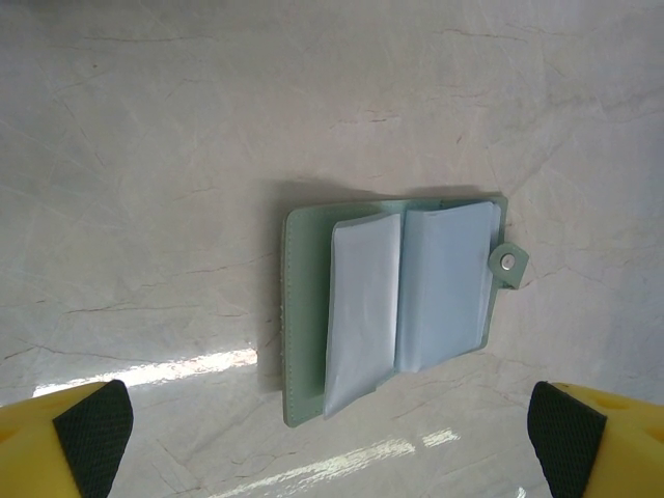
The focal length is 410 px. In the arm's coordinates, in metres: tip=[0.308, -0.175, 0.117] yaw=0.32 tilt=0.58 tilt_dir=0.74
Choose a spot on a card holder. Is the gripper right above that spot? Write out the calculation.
Card holder: pixel (306, 312)
Where the gripper would land: (208, 289)
Offset right in the picture ≈ 0.041 m
Offset up in the picture ≈ -0.016 m
Picture right, in the arm's axes = (cos(yaw), sin(yaw)) = (cos(0.32), sin(0.32)) = (0.949, 0.315)
Picture up, in the arm's axes = (-sin(yaw), cos(yaw)) = (-0.315, 0.949)
Move = offset right · picture right + offset up · picture up = 0.041 · (0.949, 0.315) + (-0.016) · (-0.315, 0.949) = (0.044, -0.002) m
Target = tip + move = (0.308, -0.175) + (0.044, -0.002) = (0.352, -0.177) m
Distance to move = √(0.044² + (-0.002)²) = 0.044 m
Lined up (within 0.02 m)? 0.044 ≥ 0.02, so no
